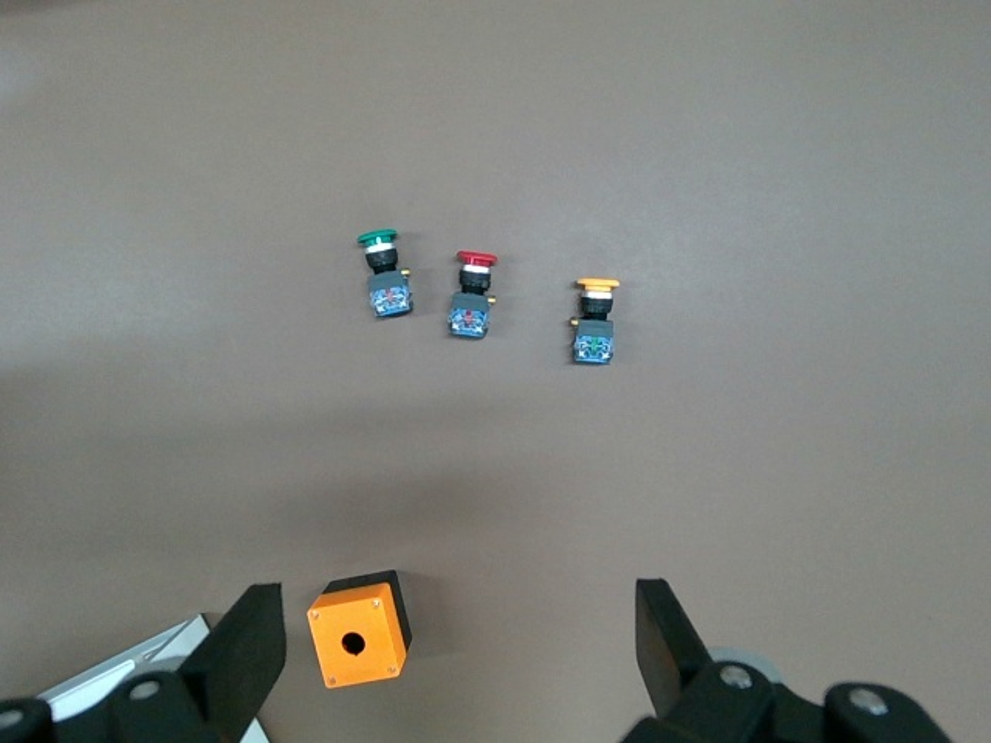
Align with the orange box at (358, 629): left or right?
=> left
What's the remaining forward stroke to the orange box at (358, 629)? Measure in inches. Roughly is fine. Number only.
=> 14
